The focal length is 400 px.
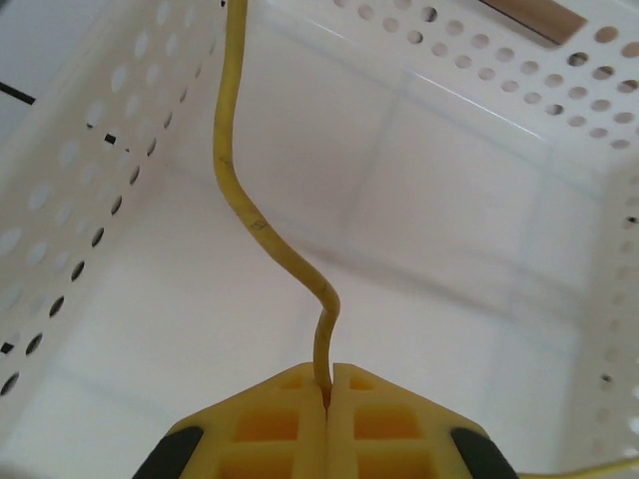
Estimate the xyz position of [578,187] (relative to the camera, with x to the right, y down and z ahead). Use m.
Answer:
(0.155, -0.032, 0.232)

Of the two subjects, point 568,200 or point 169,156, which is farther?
point 568,200

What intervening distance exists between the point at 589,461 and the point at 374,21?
0.802ft

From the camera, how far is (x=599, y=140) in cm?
22.1

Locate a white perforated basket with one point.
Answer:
(70,191)

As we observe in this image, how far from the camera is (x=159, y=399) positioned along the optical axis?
0.538 ft

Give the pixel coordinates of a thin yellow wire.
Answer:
(237, 191)

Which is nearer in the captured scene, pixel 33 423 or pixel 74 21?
pixel 33 423

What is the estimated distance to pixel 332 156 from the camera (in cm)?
20.6

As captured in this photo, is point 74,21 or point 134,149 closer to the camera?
point 134,149

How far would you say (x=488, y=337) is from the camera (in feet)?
0.652

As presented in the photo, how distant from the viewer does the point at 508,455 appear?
18.6 cm

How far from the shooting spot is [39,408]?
155mm

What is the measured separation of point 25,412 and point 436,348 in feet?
0.583

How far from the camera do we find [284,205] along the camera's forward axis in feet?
0.638

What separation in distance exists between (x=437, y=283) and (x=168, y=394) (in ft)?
0.445

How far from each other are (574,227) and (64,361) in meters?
0.266

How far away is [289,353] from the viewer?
0.178m

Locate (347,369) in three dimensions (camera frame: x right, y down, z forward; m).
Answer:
(0.007, 0.028, 0.087)
